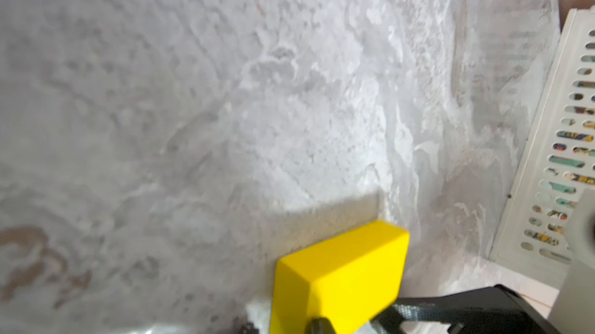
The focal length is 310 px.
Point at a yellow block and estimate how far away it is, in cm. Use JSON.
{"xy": [337, 281], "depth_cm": 9.7}
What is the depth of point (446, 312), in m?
0.151
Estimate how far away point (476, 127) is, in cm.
20.0
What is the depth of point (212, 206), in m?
0.076
